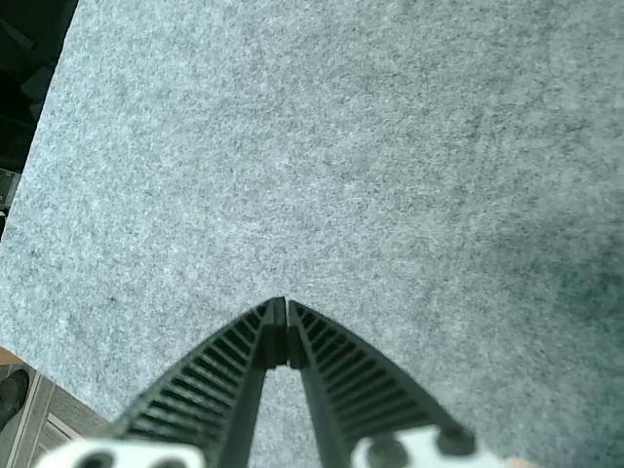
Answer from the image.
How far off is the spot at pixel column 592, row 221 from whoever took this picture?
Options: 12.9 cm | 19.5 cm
19.5 cm

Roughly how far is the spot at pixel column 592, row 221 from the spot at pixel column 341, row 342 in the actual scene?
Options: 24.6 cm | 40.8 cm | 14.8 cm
14.8 cm

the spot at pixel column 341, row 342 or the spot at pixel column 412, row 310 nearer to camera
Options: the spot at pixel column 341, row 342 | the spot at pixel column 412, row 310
the spot at pixel column 341, row 342

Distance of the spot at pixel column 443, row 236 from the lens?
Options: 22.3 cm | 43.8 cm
22.3 cm

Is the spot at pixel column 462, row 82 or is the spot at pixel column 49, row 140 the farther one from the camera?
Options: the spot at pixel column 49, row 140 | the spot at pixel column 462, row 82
the spot at pixel column 49, row 140

